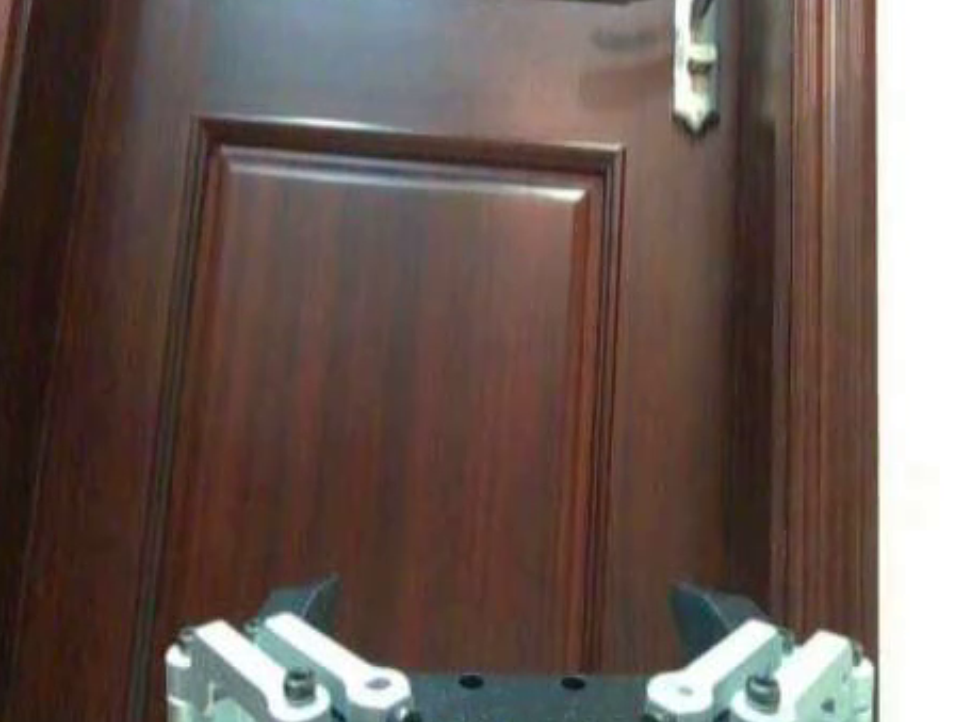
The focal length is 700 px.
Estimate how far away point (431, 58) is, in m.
0.734
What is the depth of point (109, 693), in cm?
66.6
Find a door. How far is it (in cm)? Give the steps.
Pixel: (399, 380)
Endpoints: (55, 351), (730, 365)
Size in pixels = sqrt((730 - 55)^2 + (365 - 351)^2) = 675 px
Real size ≈ 67.5 cm
Depth = focal length * real size / size in pixels = 700 * 67.5 / 675 = 70.0 cm
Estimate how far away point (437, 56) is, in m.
0.734
